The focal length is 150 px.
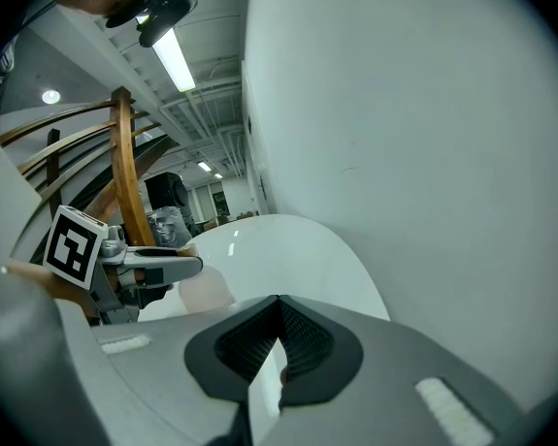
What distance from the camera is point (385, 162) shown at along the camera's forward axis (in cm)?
19.2

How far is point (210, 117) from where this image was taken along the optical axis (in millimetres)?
1870

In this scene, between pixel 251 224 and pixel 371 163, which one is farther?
pixel 251 224

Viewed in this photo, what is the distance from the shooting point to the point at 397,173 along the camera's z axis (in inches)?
7.00

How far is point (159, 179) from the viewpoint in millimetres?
1910

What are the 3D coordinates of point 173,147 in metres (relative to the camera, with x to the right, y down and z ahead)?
(-1.998, -1.430, 2.279)

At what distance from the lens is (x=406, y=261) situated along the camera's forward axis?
0.631 feet

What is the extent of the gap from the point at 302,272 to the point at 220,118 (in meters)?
2.650

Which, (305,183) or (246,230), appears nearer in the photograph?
(305,183)

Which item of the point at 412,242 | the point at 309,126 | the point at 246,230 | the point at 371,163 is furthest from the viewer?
the point at 246,230

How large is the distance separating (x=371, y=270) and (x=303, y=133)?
1.427 ft

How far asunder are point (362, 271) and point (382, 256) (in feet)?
0.259

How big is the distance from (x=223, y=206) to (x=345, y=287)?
4.161 metres

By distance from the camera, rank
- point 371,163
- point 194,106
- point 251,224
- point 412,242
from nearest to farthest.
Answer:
point 412,242 < point 371,163 < point 251,224 < point 194,106

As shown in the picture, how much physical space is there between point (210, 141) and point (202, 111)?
93.2cm

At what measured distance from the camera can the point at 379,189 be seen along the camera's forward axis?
22.0cm

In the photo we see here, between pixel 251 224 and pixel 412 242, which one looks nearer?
pixel 412 242

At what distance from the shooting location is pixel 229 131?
2.236 m

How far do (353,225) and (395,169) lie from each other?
0.164 m

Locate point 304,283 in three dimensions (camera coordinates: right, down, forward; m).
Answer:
(0.043, 0.103, 0.235)

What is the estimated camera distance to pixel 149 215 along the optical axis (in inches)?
49.56

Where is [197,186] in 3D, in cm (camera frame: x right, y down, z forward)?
(-221.8, -99.8, 367.8)

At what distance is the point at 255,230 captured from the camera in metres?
0.652
